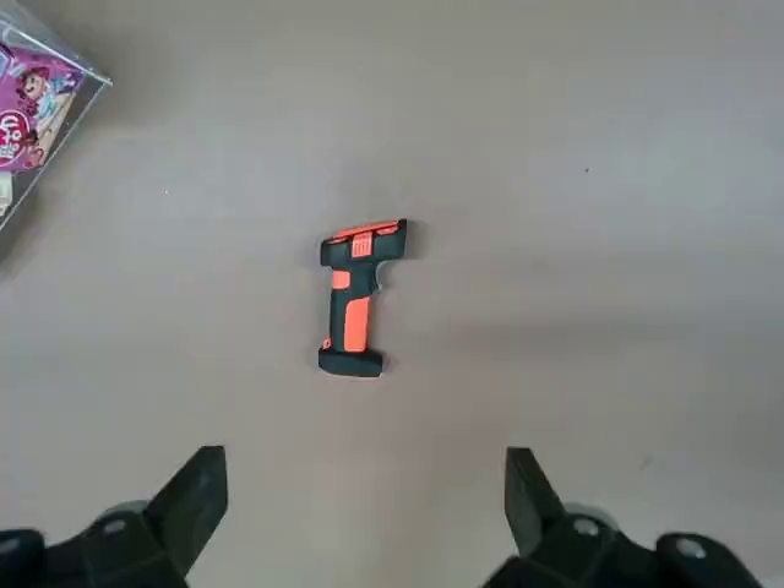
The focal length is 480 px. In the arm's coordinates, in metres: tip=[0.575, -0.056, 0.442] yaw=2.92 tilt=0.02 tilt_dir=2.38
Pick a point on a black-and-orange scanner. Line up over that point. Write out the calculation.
Black-and-orange scanner: at (355, 299)
Where the gripper would land: (387, 292)
Offset right in the image ≈ -0.035 m
Offset up in the image ≈ -0.002 m
Image right, in the arm's axes = (cos(yaw), sin(yaw)) = (cos(2.92), sin(2.92)) = (-0.976, 0.220)
Image up, in the arm's axes = (-sin(yaw), cos(yaw)) = (-0.220, -0.976)
Move = offset right · image right + offset up · image up = -0.035 · (-0.976, 0.220) + (-0.002) · (-0.220, -0.976) = (0.035, -0.006) m
Goal = tip + move = (0.575, -0.056) + (0.035, -0.006) = (0.610, -0.062) m
Length of the move = √(0.035² + (-0.006)²) = 0.036 m
Lined up before moving (within 0.02 m)? 0.036 ≥ 0.02, so no
